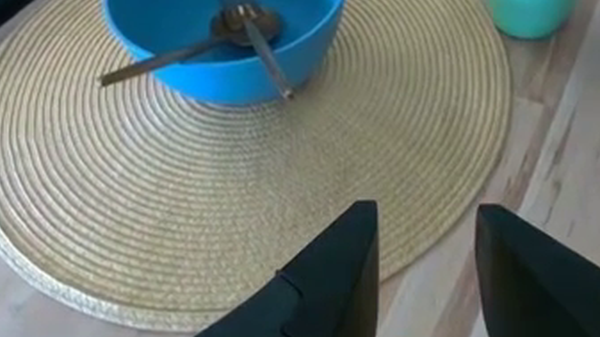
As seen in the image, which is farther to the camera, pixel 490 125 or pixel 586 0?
pixel 586 0

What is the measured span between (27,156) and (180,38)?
12.9 cm

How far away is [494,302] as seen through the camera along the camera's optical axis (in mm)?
93

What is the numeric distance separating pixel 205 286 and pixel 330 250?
0.875 ft

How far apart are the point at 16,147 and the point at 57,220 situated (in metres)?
0.071

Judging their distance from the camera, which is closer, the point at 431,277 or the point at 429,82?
the point at 431,277

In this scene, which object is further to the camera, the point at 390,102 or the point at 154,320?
the point at 390,102

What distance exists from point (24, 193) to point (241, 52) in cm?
16.5

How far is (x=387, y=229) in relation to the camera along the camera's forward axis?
345 mm

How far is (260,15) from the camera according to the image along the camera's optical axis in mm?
431

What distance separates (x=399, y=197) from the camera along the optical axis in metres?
0.357

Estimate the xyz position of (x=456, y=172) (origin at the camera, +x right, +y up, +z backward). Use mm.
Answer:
(101, -2, -362)

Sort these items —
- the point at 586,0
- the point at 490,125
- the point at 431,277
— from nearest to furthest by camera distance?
the point at 431,277 < the point at 490,125 < the point at 586,0

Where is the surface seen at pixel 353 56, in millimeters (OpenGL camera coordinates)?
(41, 84, -428)

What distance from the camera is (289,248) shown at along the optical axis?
1.136ft

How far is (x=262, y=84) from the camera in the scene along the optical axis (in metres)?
0.354

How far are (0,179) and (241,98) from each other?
0.532ft

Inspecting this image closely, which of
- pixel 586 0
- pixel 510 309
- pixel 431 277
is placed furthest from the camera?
pixel 586 0

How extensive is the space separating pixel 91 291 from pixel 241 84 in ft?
0.470

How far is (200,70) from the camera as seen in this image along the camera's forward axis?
1.103 feet

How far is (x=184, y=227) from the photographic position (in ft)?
1.188

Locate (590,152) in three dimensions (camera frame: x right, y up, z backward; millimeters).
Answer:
(193, 10, -360)

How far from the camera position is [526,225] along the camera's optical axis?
0.093 meters
